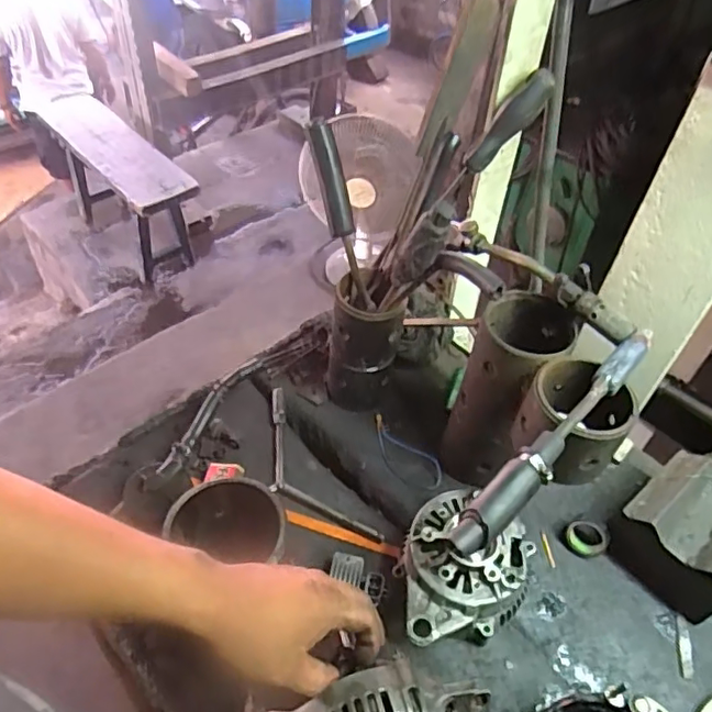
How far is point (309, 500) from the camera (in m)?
0.728
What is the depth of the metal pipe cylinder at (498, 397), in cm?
66.4
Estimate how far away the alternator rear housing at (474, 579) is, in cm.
62.5
